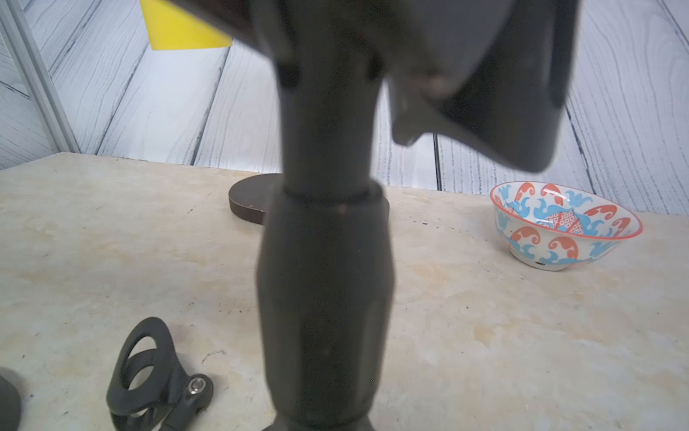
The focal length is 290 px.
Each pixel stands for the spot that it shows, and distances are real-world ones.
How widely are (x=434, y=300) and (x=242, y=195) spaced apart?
0.859 ft

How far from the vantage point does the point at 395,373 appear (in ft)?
0.632

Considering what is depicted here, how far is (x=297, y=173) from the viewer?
0.154ft

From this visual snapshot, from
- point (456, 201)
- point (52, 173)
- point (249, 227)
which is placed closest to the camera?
point (249, 227)

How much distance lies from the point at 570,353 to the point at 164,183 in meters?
0.525

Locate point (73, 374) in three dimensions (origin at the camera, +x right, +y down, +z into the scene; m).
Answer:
(-0.180, 0.098, 0.174)

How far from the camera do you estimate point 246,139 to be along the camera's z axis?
1.749ft

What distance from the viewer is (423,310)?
0.245 m

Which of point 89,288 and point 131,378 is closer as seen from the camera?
point 131,378

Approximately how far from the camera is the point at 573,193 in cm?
34.3

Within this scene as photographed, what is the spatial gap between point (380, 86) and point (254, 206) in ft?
1.080

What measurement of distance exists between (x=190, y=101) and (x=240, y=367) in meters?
0.485

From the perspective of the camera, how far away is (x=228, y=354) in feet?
0.640

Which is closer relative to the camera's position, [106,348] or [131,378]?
[131,378]

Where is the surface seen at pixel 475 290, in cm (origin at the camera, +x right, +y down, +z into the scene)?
(11.7, 6.4, 27.1)

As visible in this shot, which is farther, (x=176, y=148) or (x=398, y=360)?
(x=176, y=148)

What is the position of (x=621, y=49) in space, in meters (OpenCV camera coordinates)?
(0.334, -0.186, 0.403)

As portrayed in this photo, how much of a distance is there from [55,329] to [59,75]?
22.03 inches

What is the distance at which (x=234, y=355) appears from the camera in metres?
0.195

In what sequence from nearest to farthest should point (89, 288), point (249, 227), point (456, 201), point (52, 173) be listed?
point (89, 288) < point (249, 227) < point (456, 201) < point (52, 173)

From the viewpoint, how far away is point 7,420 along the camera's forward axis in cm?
14.0

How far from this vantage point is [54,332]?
0.201 metres

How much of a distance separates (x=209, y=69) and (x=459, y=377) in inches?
21.41
